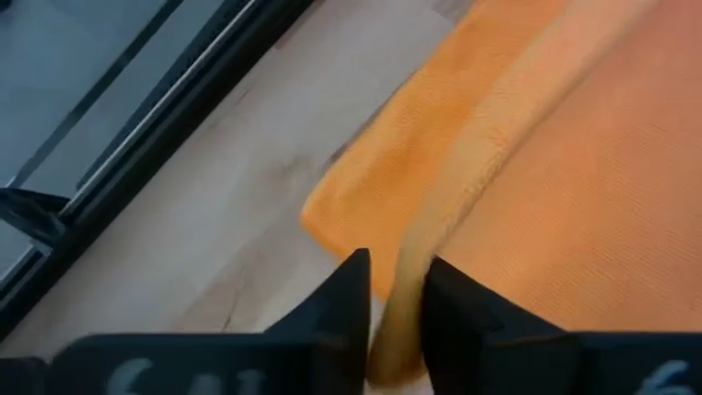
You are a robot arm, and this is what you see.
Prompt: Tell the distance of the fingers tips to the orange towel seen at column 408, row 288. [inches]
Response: 0.9 inches

